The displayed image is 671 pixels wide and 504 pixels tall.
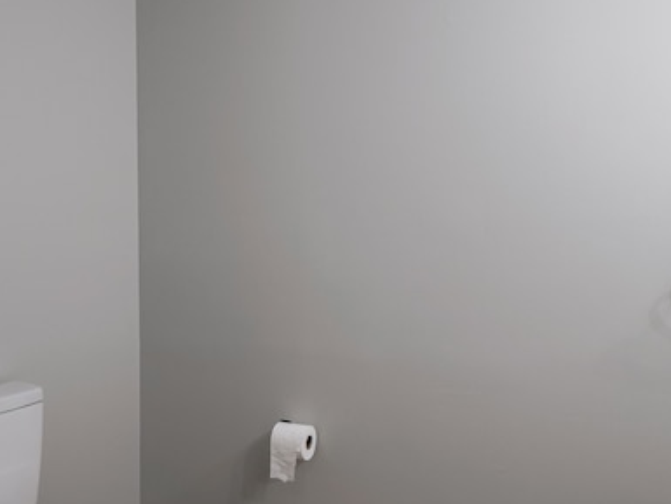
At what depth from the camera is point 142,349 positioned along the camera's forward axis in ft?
7.53

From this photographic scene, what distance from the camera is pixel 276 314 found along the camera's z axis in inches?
79.7

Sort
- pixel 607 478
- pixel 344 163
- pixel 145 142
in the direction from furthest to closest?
pixel 145 142, pixel 344 163, pixel 607 478

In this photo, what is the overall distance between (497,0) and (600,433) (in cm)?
127

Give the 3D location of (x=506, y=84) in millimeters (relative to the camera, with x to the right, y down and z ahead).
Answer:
(497, -489, 1717)

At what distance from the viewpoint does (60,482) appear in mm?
1953

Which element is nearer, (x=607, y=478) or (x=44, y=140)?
(x=607, y=478)

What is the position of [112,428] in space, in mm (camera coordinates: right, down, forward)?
(-888, 701, 2177)

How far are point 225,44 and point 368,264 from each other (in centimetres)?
99

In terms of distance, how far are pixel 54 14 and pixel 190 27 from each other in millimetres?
483

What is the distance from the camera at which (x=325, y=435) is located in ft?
6.38

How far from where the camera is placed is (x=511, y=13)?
5.61ft

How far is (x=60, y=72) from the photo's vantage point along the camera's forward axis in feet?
6.52

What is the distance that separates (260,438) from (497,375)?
34.8 inches

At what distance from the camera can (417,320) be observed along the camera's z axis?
1812 mm

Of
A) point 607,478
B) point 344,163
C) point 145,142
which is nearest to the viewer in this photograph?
point 607,478

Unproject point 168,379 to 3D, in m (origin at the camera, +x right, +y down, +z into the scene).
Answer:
(-0.68, 0.52, 2.24)

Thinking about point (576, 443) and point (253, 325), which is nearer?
point (576, 443)

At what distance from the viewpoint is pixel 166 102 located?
7.35 feet

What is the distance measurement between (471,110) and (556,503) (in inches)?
46.2

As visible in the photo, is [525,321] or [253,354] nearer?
[525,321]

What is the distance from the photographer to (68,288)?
6.60ft

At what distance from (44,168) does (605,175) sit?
5.86 ft
